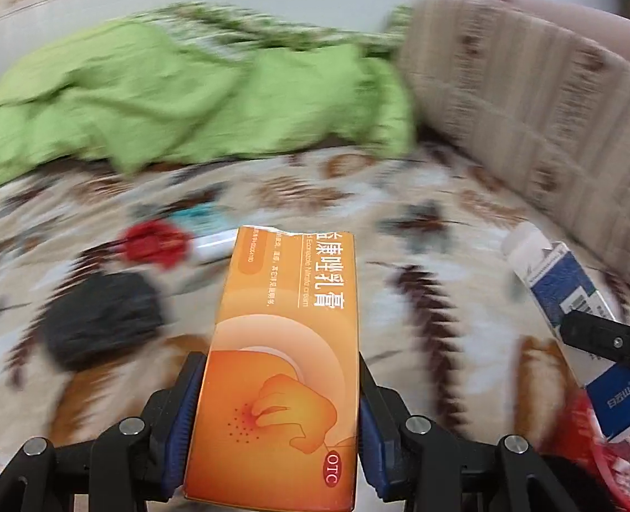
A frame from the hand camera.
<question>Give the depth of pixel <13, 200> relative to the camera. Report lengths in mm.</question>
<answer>451 millimetres</answer>
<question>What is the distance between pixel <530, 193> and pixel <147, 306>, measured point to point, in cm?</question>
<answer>68.6 centimetres</answer>
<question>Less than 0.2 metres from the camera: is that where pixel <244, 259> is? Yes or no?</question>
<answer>yes</answer>
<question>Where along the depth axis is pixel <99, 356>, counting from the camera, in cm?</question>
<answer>24.0 centimetres</answer>
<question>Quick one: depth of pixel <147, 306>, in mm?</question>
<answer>254 millimetres</answer>
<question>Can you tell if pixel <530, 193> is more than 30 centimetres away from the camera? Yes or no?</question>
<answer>yes</answer>
